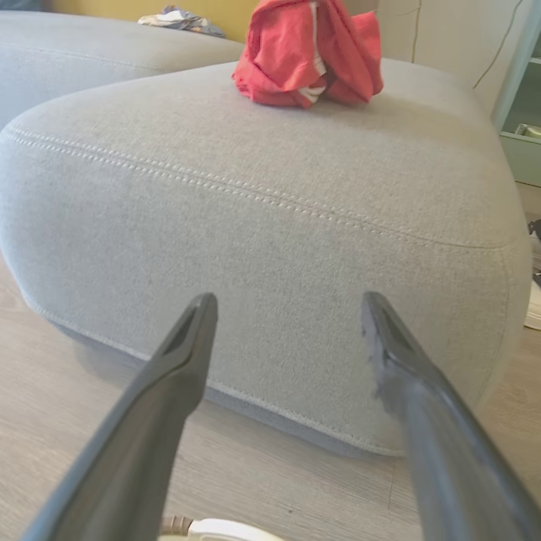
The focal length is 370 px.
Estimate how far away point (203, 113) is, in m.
0.361
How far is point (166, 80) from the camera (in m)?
0.463
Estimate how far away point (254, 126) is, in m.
0.342
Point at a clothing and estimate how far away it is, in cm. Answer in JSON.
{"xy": [279, 55], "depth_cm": 34.9}
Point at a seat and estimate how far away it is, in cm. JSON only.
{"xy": [272, 226], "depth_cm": 28.9}
